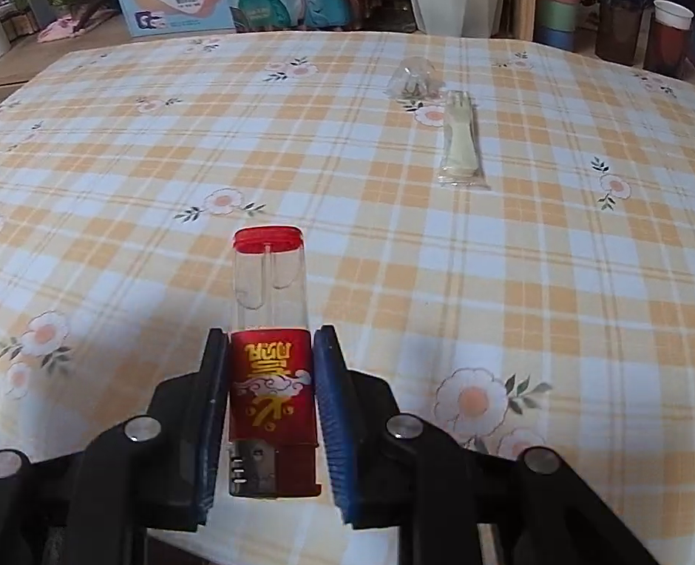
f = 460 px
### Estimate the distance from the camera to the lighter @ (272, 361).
It's 118 mm away.

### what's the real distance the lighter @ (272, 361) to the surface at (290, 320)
15 mm

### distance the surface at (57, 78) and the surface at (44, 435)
Just about 610 mm.

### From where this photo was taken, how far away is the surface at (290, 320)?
Close to 128 mm.

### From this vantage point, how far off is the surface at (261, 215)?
About 322 mm.

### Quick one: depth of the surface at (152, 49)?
The depth is 578 mm.

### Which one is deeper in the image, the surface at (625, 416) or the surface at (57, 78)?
The surface at (57, 78) lies farther out.

